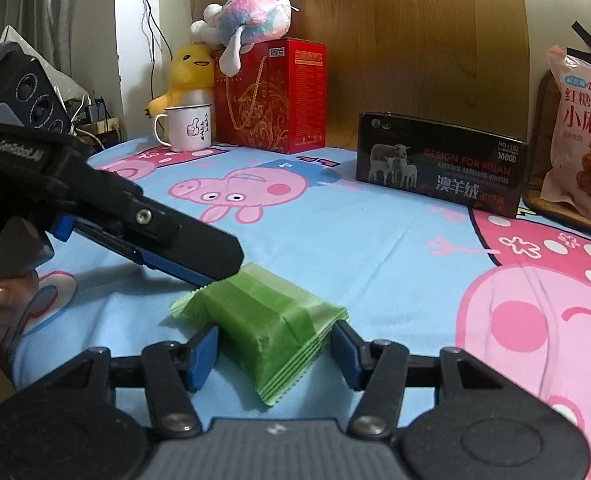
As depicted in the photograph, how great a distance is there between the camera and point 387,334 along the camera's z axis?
0.160 m

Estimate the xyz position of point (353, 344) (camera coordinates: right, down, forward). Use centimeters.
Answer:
(2.0, 3.6, 10.7)

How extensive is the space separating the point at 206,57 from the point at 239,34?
0.437 ft

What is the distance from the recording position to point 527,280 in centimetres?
19.1

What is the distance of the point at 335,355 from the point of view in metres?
0.127

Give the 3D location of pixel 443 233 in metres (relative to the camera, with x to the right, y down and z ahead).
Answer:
(0.127, -0.006, 0.256)

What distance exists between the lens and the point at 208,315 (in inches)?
5.79

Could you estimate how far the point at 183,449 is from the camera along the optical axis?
0.150ft

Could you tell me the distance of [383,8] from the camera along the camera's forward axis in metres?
0.427

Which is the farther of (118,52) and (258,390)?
(118,52)

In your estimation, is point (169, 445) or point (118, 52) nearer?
point (169, 445)

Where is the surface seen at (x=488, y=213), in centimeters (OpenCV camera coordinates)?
(20.9, -3.0, 30.4)

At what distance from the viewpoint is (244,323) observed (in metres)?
0.126

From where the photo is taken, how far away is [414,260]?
21.9 cm

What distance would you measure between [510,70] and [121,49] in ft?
2.831

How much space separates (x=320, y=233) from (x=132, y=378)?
0.194m

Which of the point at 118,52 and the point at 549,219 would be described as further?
the point at 118,52

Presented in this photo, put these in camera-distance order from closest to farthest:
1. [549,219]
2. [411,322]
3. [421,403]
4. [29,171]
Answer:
[29,171] < [421,403] < [411,322] < [549,219]

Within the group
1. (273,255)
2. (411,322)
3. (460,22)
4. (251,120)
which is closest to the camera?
(411,322)

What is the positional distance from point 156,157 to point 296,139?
24.4 centimetres

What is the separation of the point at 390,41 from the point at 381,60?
0.039 m

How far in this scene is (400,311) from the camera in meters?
0.174

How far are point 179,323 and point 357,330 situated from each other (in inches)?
3.82
